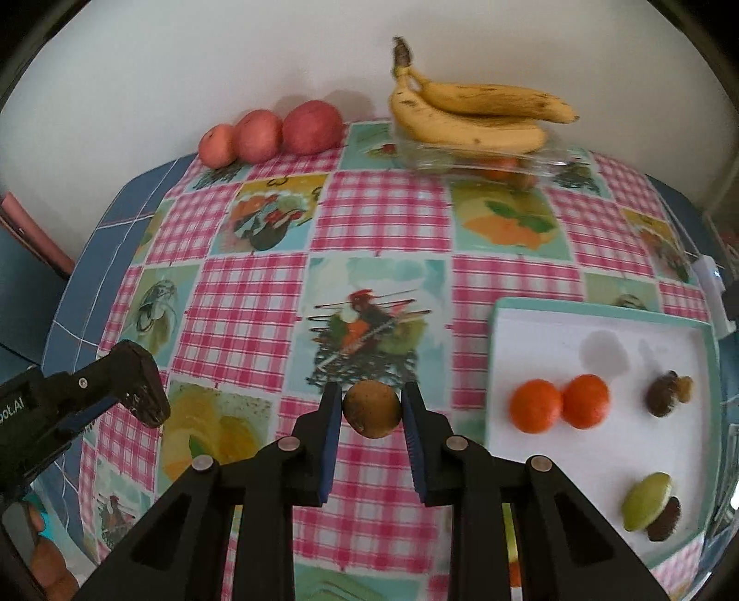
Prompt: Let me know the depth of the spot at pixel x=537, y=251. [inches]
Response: Roughly 8.4in

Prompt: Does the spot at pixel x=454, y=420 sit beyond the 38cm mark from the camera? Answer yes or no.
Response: No

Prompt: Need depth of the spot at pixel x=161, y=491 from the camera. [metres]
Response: Roughly 0.169m

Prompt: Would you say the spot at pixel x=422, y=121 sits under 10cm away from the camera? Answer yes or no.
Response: No

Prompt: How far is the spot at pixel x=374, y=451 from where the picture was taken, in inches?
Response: Roughly 6.9in

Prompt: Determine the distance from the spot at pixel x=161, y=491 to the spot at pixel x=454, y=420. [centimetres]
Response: Roughly 26.0cm

